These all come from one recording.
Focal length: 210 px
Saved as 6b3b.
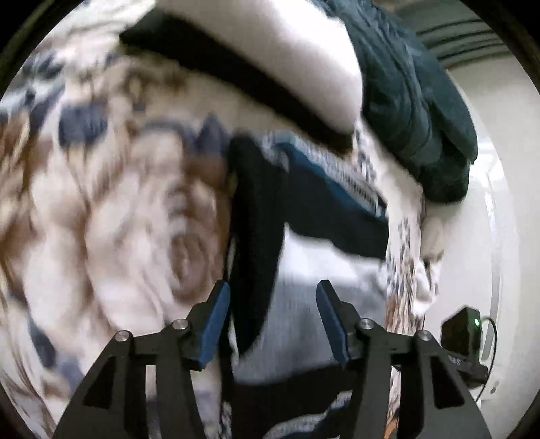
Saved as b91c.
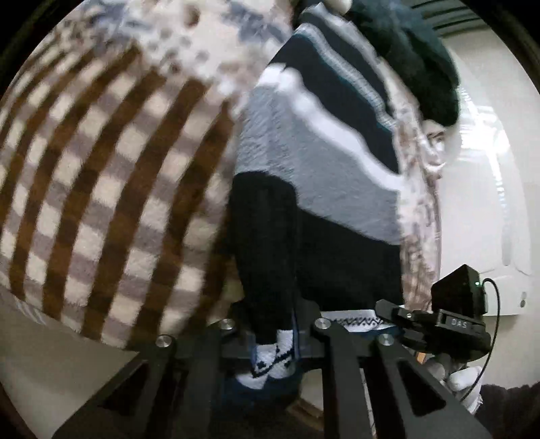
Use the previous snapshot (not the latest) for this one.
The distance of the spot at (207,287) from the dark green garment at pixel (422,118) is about 504 millimeters.
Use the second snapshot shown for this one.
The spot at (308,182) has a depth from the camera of 165 millimeters.
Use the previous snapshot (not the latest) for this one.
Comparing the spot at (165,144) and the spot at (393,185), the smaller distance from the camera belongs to the spot at (165,144).
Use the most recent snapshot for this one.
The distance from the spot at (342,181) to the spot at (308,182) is 46 millimeters.
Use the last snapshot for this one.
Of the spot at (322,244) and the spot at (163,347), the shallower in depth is the spot at (163,347).
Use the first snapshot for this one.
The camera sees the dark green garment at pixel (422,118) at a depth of 313 millimeters.
